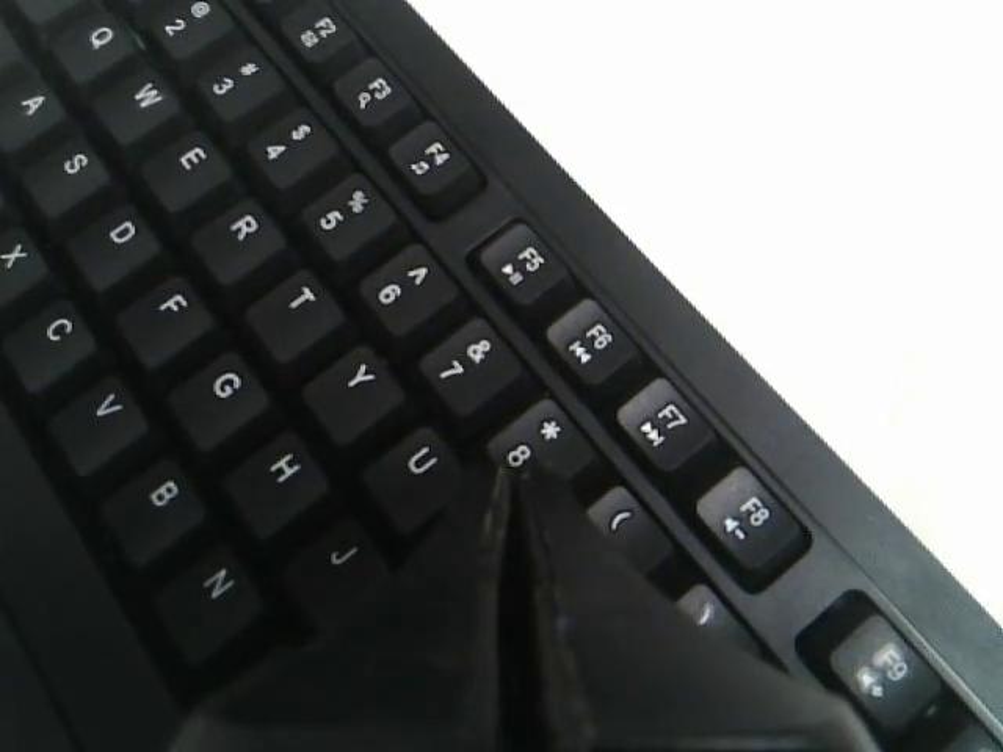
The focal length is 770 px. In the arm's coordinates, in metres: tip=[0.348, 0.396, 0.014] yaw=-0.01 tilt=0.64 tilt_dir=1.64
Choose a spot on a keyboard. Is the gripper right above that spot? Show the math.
Keyboard: at (307, 289)
Where the gripper would land: (511, 561)
Offset right in the picture ~ -0.037 m
Offset up in the picture ~ 0.048 m
Picture right, in the arm's axes = (cos(yaw), sin(yaw)) = (cos(-0.01), sin(-0.01)) = (1.000, -0.010)
Picture up, in the arm's axes = (-sin(yaw), cos(yaw)) = (0.010, 1.000)
Move = offset right * picture right + offset up * picture up = -0.037 * (1.000, -0.010) + 0.048 * (0.010, 1.000) = (-0.037, 0.048) m
Goal = tip + move = (0.348, 0.396) + (-0.037, 0.048) = (0.311, 0.444) m
Length of the move = sqrt((-0.037)**2 + 0.048**2) = 0.061 m
Lined up (within 0.02 m)? 0.061 >= 0.02, so no
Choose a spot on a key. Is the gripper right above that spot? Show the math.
Key: at (412, 481)
Where the gripper would land: (511, 561)
Offset right in the picture ~ -0.017 m
Offset up in the picture ~ 0.013 m
Picture right, in the arm's axes = (cos(yaw), sin(yaw)) = (cos(-0.01), sin(-0.01)) = (1.000, -0.010)
Picture up, in the arm's axes = (-sin(yaw), cos(yaw)) = (0.010, 1.000)
Move = offset right * picture right + offset up * picture up = -0.017 * (1.000, -0.010) + 0.013 * (0.010, 1.000) = (-0.017, 0.013) m
Goal = tip + move = (0.348, 0.396) + (-0.017, 0.013) = (0.331, 0.409) m
Length of the move = sqrt((-0.017)**2 + 0.013**2) = 0.021 m
Lined up (within 0.02 m)? 0.021 >= 0.02, so no
